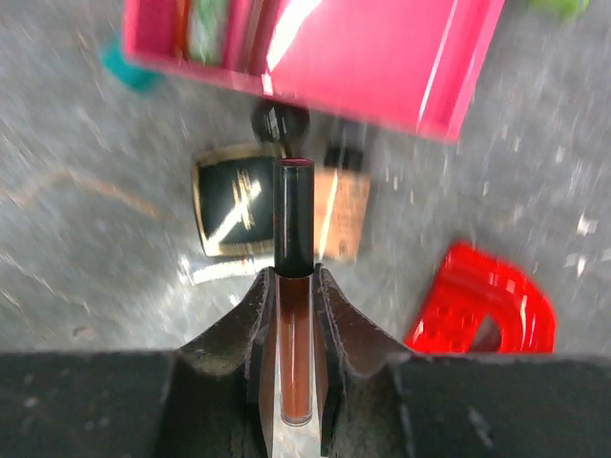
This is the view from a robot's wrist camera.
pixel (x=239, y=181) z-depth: 10 inches
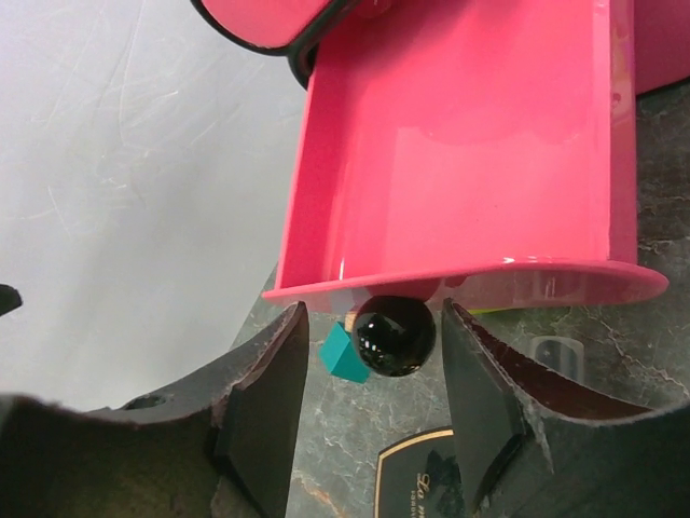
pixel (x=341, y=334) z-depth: 11 inches
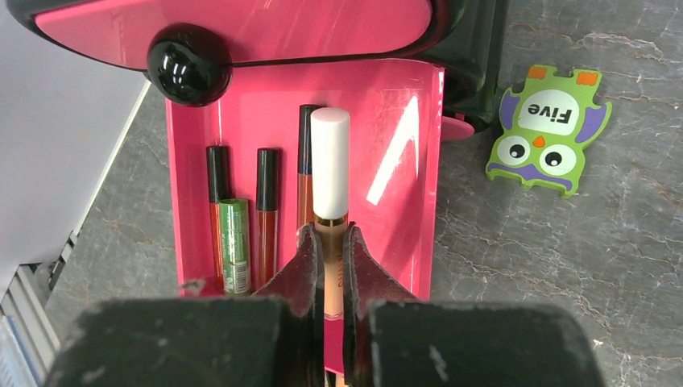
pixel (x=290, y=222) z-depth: 9 inches
